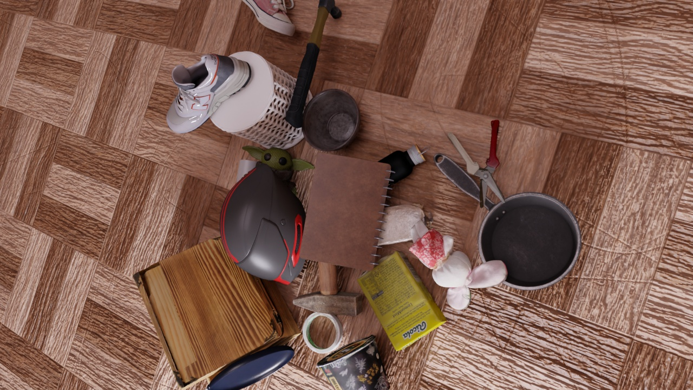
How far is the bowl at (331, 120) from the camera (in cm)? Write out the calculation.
Opposite edges: (331, 88), (331, 151)
Actual span: about 14.5 cm
Span in the image = 151 - 88 = 63 px
Focal length: about 500 px
Depth = focal length * actual span / span in the image = 500 * 14.5 / 63 = 115.1 cm
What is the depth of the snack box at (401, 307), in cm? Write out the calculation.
Opposite edges: (379, 260), (425, 335)
Actual span: about 18.8 cm
Span in the image = sqrt((425 - 379)^2 + (335 - 260)^2) = 88 px
Depth = focal length * actual span / span in the image = 500 * 18.8 / 88 = 106.8 cm
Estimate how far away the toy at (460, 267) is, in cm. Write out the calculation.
Opposite edges: (414, 224), (470, 301)
Actual span: about 18.7 cm
Span in the image = sqrt((470 - 414)^2 + (301 - 224)^2) = 95 px
Depth = focal length * actual span / span in the image = 500 * 18.7 / 95 = 98.4 cm
